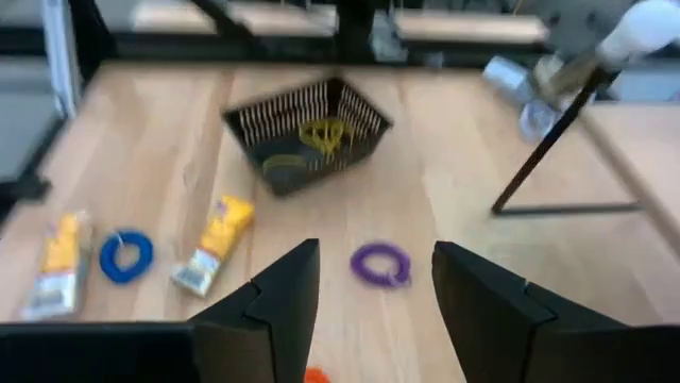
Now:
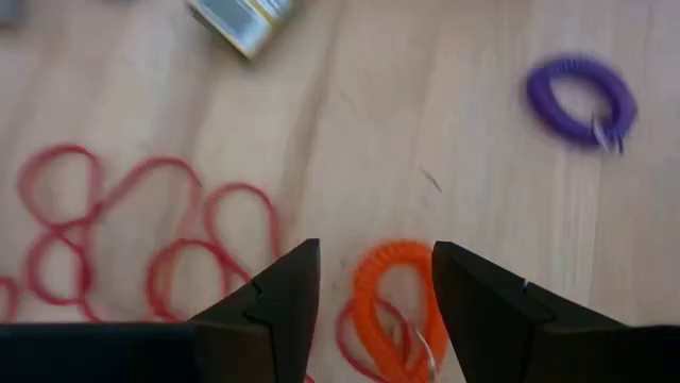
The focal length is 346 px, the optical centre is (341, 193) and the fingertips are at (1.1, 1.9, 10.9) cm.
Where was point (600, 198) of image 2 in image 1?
[407, 313]
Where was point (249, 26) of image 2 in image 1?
[202, 280]
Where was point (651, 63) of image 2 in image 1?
[414, 236]
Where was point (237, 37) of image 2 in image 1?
[197, 287]
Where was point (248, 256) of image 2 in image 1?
out of view
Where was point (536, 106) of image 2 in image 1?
[360, 272]
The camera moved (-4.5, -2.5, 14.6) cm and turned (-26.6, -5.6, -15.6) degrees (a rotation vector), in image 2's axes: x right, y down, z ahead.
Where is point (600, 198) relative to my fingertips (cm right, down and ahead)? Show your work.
Same point in image 1: (407, 313)
Lens distortion: small
Without the rotation = (407, 313) rotated by (26.6, 5.6, 15.6) degrees = (426, 167)
Parallax in x = 426 − 600 = -174 px
Pixels from centre = 426 − 341 = 85 px
Depth = (focal length × move right − pixels from centre × move ahead) ÷ parallax = (346 × (-4.5) − 85 × 14.6) ÷ (-174) = (-1557 − 1241) ÷ (-174) = -2798 ÷ (-174) = 16.1 cm
Right of the camera ≈ 12.2 cm
Down from the camera ≈ 0.2 cm
From the fingertips = (right, down, depth) − fingertips = (12.2, 0.2, 16.1) − (1.1, 1.9, 10.9) = (11.1, -1.7, 5.2) cm
Between the fingers? no
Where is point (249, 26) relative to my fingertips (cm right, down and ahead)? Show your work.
Same point in image 1: (202, 280)
Lens distortion: small
Without the rotation = (202, 280) rotated by (26.6, 5.6, 15.6) degrees = (242, 82)
Parallax in y = 82 − 26 = 56 px
Pixels from centre = 82 − 193 = -111 px
Depth = (focal length × move down − pixels from centre × move ahead) ÷ parallax = (346 × (-2.5) − (-111) × 14.6) ÷ 56 = (-865 − (-1620.6)) ÷ 56 = 755.6 ÷ 56 = 13.5 cm
Right of the camera = (x − centre x) × depth ÷ focal length = (249 − 341) × 13.5 ÷ 346 = -3.6 cm
Down from the camera = (y − centre y) × depth ÷ focal length = (26 − 193) × 13.5 ÷ 346 = -6.5 cm
From the fingertips = (right, down, depth) − fingertips = (-3.6, -6.5, 13.5) − (1.1, 1.9, 10.9) = (-4.7, -8.4, 2.6) cm
Between the fingers? no
